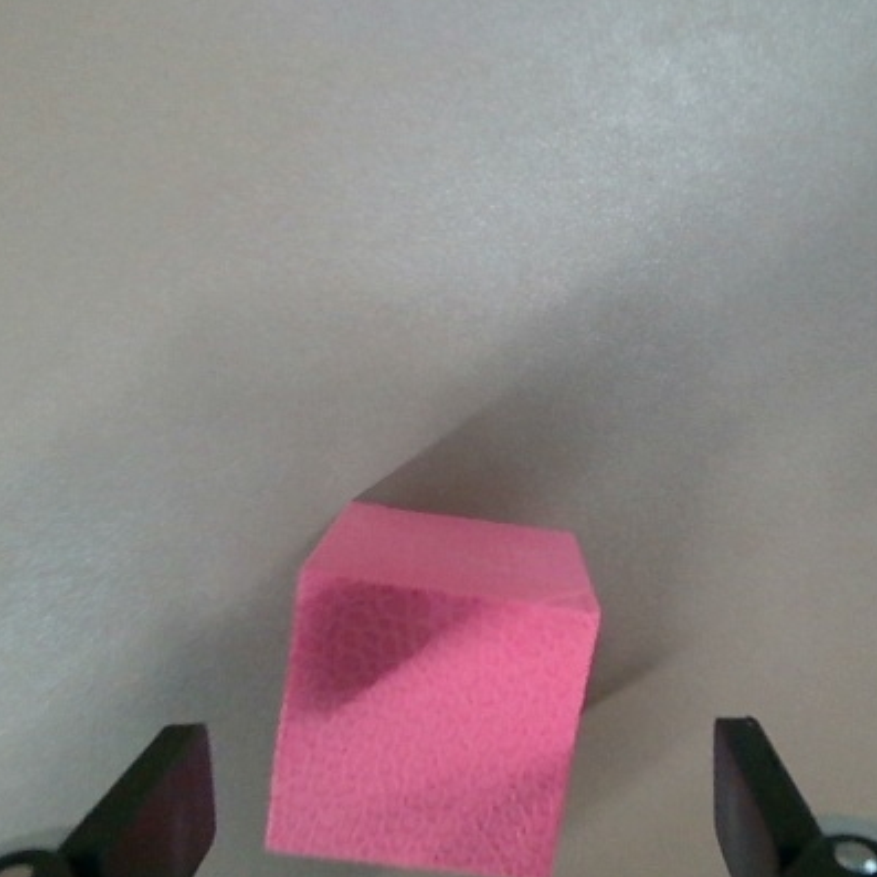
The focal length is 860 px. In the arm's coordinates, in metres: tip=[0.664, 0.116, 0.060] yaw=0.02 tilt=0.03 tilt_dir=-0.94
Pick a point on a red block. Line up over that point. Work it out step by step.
Red block: at (434, 716)
Going straight down, the gripper lands at: (467, 714)
Gap right in the image ≈ -0.007 m
Gap up in the image ≈ -0.001 m
Image right, in the arm's axes = (cos(yaw), sin(yaw)) = (cos(0.02), sin(0.02)) = (1.000, 0.020)
Image up, in the arm's axes = (-sin(yaw), cos(yaw)) = (-0.020, 1.000)
Move = gap right * image right + gap up * image up = -0.007 * (1.000, 0.020) + (-0.001) * (-0.020, 1.000) = (-0.007, -0.001) m
Goal = tip + move = (0.664, 0.116) + (-0.007, -0.001) = (0.657, 0.115) m
Length of the move = sqrt((-0.007)^2 + (-0.001)^2) = 0.007 m
Already lined up (within 0.02 m)? 0.007 < 0.02, so yes
